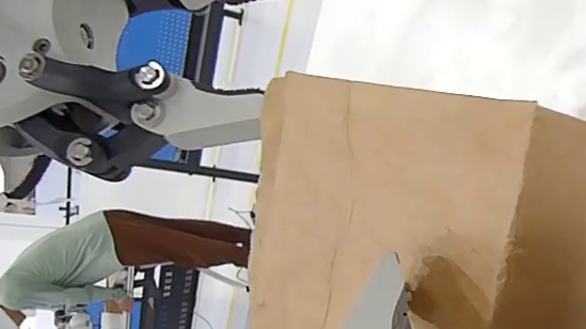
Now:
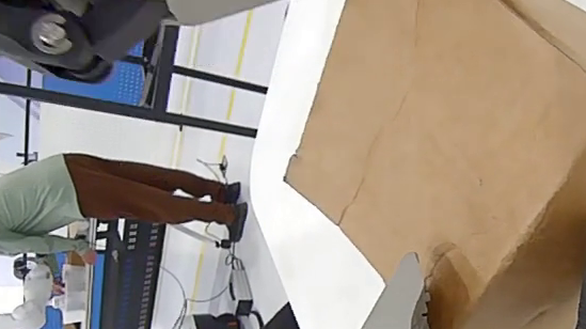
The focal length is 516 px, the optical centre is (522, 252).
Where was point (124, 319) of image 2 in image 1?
out of view
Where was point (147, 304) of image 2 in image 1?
out of view
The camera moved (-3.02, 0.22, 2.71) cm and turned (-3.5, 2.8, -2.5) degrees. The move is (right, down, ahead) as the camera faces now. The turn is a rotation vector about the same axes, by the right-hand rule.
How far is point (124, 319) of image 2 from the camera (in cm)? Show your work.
Match in image 1: out of view, so can't triangulate
Depth ≈ 216.5 cm
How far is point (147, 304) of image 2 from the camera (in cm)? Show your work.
Match in image 1: out of view, so can't triangulate
Depth ≈ 220.8 cm
